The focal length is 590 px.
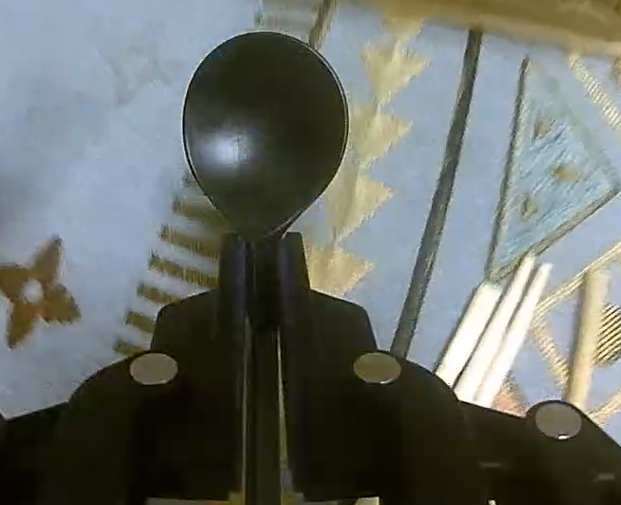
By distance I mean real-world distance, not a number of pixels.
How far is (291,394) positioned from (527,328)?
0.389 ft

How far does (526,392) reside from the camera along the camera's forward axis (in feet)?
0.57

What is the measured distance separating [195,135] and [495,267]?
112 mm

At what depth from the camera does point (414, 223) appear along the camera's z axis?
19.5 centimetres

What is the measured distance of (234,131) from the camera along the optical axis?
0.12m

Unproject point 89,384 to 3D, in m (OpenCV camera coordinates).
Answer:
(-0.031, 0.020, 0.080)

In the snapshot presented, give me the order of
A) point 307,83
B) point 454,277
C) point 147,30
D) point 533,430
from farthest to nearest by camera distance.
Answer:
point 147,30, point 454,277, point 307,83, point 533,430

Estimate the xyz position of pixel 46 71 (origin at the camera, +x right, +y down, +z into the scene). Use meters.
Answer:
(-0.118, -0.077, 0.233)

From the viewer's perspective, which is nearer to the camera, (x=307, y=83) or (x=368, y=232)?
(x=307, y=83)

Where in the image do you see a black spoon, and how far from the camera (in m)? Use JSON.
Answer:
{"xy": [264, 129], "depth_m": 0.121}

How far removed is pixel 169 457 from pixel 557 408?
0.176 ft

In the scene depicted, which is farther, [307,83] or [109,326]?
[109,326]

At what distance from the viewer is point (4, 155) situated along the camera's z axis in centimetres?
22.2

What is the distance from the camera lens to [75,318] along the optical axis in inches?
7.80

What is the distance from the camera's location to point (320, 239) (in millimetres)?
198

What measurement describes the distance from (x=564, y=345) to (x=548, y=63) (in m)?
0.11

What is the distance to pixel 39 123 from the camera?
8.86 inches

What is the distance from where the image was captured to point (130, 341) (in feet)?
0.64
